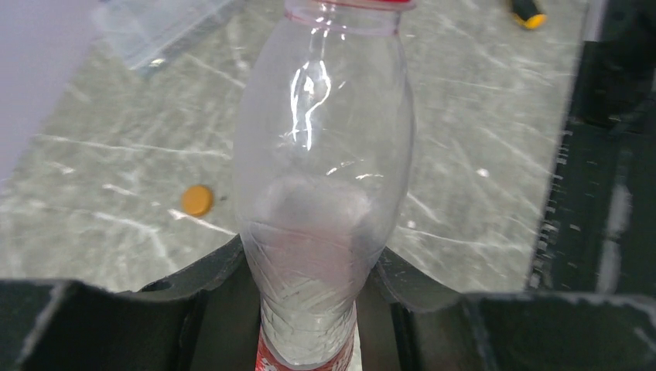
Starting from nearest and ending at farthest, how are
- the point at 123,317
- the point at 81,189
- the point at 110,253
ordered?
the point at 123,317, the point at 110,253, the point at 81,189

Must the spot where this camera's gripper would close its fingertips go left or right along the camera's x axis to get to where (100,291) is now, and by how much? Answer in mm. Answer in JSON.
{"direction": "left", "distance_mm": 20}

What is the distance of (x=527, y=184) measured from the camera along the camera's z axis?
1.268 feet

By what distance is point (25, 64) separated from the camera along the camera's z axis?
47.2 centimetres

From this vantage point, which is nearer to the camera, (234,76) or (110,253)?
(110,253)

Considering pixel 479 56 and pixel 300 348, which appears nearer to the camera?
pixel 300 348

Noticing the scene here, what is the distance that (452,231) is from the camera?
383mm

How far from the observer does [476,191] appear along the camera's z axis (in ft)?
1.287

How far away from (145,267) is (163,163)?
140 millimetres

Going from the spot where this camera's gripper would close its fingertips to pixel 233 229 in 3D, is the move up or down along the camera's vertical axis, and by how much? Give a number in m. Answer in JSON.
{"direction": "down", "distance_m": 0.035}

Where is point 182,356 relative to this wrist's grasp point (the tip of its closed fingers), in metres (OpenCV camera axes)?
(-0.020, 0.012, -0.091)

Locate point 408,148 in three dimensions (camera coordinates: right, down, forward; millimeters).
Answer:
(104, -51, 431)

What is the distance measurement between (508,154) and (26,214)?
0.652 m

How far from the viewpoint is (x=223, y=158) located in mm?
451

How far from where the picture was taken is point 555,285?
350mm

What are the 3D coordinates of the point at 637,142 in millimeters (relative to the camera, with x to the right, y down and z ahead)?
(357, -52, 380)

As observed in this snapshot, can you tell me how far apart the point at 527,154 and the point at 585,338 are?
0.426m

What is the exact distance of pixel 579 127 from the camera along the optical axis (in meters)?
0.394

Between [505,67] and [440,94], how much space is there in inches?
3.65

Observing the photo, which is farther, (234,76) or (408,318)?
(234,76)

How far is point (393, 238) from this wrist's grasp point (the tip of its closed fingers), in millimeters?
258

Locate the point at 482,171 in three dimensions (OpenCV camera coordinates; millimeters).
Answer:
(186, -20, 398)

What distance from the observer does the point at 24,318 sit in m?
0.032

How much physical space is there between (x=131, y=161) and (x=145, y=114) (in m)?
0.073

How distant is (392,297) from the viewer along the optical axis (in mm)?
69

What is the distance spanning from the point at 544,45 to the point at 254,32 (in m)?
0.407

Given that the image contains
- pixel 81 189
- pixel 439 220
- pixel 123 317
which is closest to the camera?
pixel 123 317
